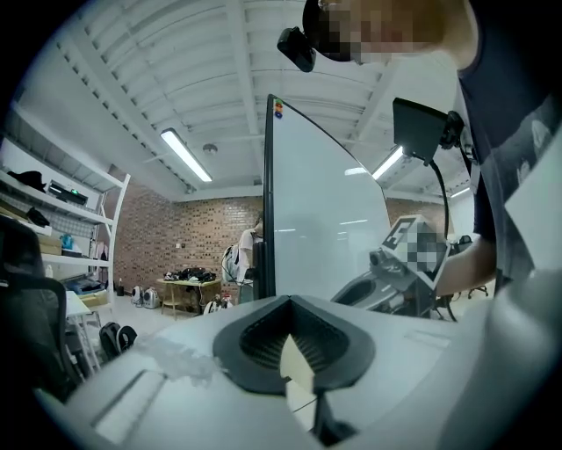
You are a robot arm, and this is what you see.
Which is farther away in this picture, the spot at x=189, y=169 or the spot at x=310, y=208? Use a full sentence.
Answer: Of the spot at x=189, y=169 and the spot at x=310, y=208, the one with the larger depth is the spot at x=189, y=169.
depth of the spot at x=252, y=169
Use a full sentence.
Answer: Seen from the camera, the spot at x=252, y=169 lies at a depth of 2.45 metres.
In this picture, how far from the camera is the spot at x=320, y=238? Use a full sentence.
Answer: The depth at the spot at x=320, y=238 is 0.36 metres.
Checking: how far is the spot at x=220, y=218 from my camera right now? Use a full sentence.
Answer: The camera's distance to the spot at x=220, y=218 comes out to 2.62 metres.
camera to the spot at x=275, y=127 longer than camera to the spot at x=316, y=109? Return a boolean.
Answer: false
